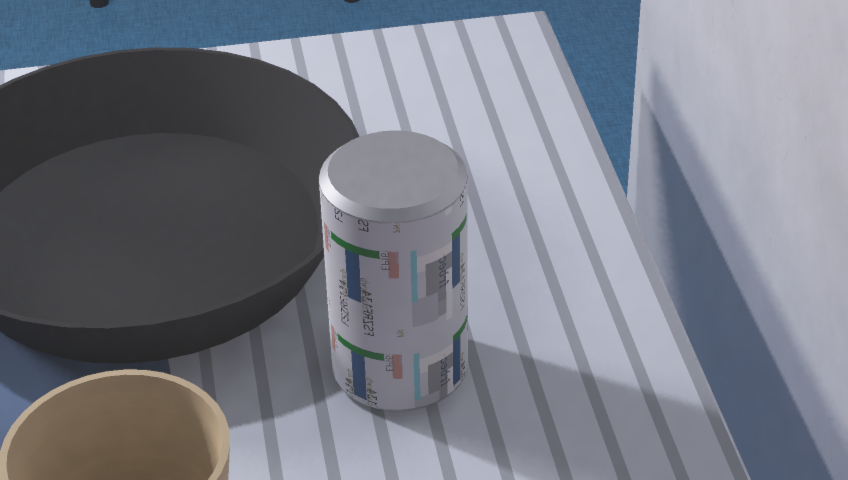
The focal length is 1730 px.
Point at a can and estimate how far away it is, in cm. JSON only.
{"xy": [396, 268], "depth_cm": 76.1}
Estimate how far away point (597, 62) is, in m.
2.454
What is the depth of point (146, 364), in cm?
85.0
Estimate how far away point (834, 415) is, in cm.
85.9
